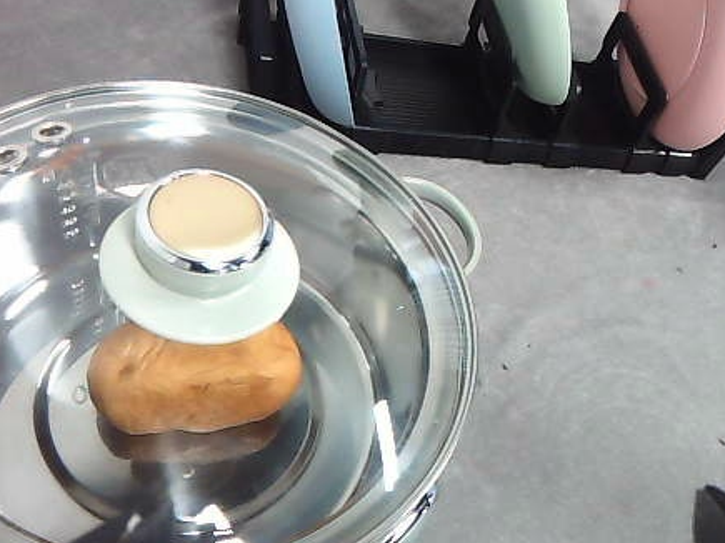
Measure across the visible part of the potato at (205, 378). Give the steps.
True span ≈ 9.4 cm
Edges: (89, 378), (300, 378)
Span in pixels = 300 - 89 = 211 px
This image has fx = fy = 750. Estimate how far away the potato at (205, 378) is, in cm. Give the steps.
Depth = focal length * true span / span in pixels = 750 * 9.4 / 211 = 33.4 cm
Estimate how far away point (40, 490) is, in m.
0.343
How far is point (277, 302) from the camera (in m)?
0.285
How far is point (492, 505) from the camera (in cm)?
46.2
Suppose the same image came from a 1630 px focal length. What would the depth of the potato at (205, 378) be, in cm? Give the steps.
Depth = focal length * true span / span in pixels = 1630 * 9.4 / 211 = 72.6 cm
